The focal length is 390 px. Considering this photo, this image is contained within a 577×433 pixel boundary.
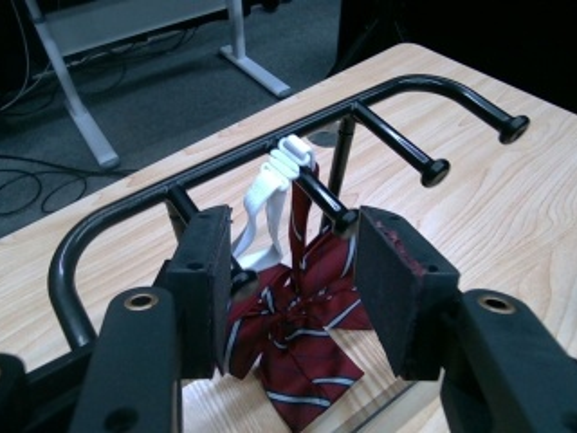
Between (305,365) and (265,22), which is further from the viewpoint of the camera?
(265,22)

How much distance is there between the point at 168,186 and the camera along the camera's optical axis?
0.141 metres

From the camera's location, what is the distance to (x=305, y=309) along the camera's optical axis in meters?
0.266

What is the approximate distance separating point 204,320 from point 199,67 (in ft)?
6.158

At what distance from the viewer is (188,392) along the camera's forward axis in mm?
265

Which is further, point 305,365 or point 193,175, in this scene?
point 305,365

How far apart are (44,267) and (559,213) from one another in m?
0.481

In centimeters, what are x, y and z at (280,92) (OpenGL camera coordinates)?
(-3.7, 50.4, -160.1)

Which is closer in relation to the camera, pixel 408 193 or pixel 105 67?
pixel 408 193

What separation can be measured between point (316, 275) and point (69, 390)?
0.647 feet

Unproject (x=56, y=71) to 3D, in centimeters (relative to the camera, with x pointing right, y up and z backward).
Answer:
(-83.2, 52.2, -133.3)

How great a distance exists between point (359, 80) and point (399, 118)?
9.1 centimetres

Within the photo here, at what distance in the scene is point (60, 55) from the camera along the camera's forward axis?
4.319 feet

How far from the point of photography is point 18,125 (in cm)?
147.9

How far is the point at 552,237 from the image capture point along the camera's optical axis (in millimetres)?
372

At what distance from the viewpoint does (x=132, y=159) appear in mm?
1366

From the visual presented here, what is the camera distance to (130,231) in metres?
0.363
